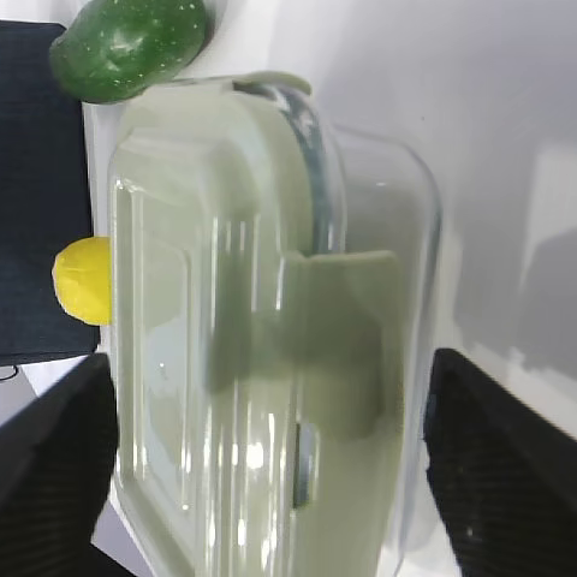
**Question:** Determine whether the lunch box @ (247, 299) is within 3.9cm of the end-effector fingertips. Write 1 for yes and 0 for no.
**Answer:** 1

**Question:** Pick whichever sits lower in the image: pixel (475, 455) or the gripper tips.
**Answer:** pixel (475, 455)

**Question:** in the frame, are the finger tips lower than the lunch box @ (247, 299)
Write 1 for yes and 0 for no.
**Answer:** 1

